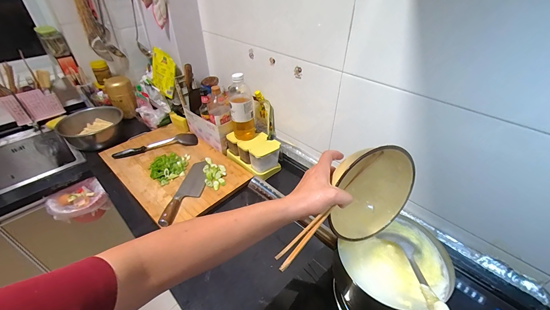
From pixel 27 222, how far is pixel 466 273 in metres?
1.38

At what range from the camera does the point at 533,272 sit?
554 millimetres

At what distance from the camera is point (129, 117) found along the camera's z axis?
1149 millimetres

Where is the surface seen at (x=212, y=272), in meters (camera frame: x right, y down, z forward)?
(-0.161, 0.303, 0.647)

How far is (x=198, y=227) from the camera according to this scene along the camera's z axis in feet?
1.09

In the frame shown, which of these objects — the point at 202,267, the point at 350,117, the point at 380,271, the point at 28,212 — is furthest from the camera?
the point at 28,212

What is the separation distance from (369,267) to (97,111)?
3.866 ft

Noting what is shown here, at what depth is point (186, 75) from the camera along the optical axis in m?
0.98

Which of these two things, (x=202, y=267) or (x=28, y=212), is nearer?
(x=202, y=267)

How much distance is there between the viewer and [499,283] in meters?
0.60

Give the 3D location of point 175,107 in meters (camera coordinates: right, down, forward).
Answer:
(-0.423, -0.202, 1.072)

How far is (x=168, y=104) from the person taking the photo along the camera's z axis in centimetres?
105.5

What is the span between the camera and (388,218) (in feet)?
1.55

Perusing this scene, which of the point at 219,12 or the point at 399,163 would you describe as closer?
the point at 399,163

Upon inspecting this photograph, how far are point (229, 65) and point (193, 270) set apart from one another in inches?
34.21

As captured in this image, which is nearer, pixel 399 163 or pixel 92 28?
pixel 399 163

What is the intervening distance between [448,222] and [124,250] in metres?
0.72

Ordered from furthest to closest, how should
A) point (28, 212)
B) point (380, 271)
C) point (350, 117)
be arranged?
point (28, 212) > point (350, 117) > point (380, 271)

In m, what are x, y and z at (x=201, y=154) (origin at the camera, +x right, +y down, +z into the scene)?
(-0.283, -0.002, 0.968)

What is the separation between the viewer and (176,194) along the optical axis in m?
0.79

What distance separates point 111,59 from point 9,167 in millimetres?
635

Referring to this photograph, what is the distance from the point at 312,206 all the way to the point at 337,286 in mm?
282

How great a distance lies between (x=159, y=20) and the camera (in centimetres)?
89.3
